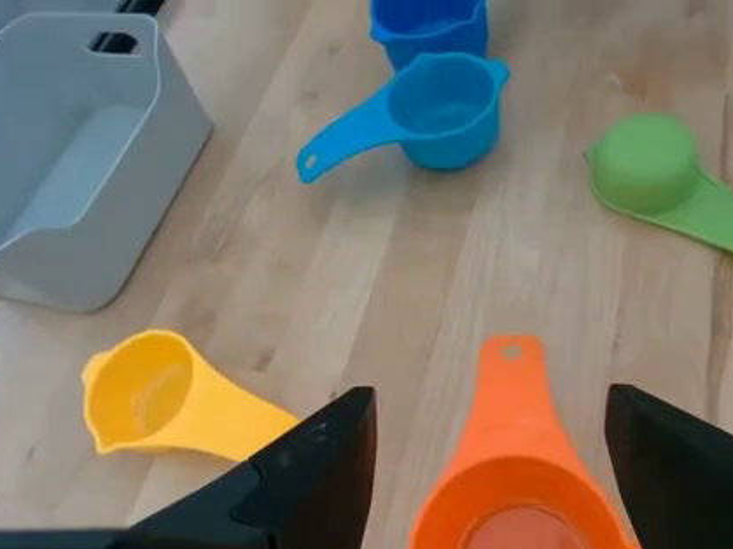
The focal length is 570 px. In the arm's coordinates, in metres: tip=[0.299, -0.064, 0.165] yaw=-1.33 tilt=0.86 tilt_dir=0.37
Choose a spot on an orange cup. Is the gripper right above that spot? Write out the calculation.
Orange cup: pixel (523, 546)
Spot straight below the gripper: (519, 540)
Error right in the image ≈ 0.001 m
Error up in the image ≈ -0.002 m
Image right, in the arm's axes = (cos(yaw), sin(yaw)) = (cos(-1.33), sin(-1.33)) = (0.238, -0.971)
Image up, in the arm's axes = (-sin(yaw), cos(yaw)) = (0.971, 0.238)
Move = error right × image right + error up × image up = 0.001 × (0.238, -0.971) + (-0.002) × (0.971, 0.238) = (-0.002, -0.001) m
New position = tip + move = (0.299, -0.064) + (-0.002, -0.001) = (0.297, -0.065) m
Length of the move = √((-0.002)² + (-0.001)²) = 0.002 m
Lined up (within 0.02 m)? 0.002 < 0.02, so yes
